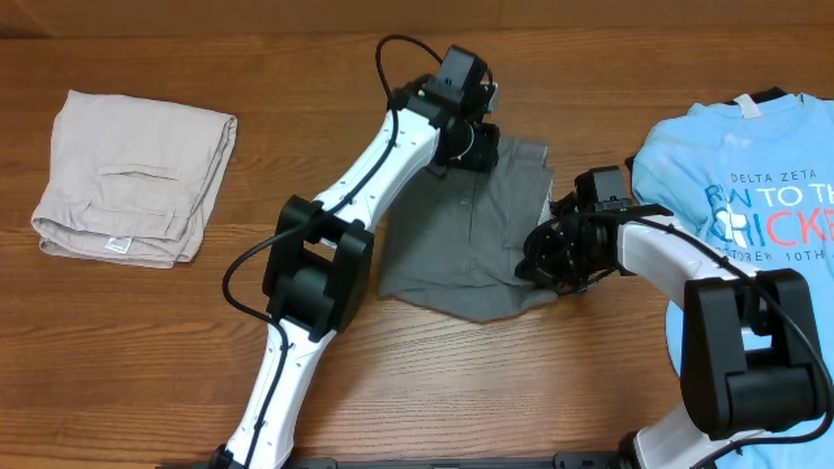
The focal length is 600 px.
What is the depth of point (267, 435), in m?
0.646
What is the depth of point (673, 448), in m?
0.601
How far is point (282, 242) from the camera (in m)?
0.570
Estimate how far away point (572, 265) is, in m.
0.801
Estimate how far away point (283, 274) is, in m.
0.588
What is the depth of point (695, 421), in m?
0.503
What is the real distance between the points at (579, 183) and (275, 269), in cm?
42.5
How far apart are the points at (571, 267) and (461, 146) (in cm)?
22.1
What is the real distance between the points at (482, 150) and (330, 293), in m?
0.366
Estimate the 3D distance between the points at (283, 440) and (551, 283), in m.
0.416
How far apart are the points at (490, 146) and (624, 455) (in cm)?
43.2
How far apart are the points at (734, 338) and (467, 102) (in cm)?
43.4
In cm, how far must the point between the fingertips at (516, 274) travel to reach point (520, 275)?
2.2
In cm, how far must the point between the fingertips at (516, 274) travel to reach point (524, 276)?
3.6
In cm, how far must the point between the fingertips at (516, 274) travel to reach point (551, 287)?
8.2
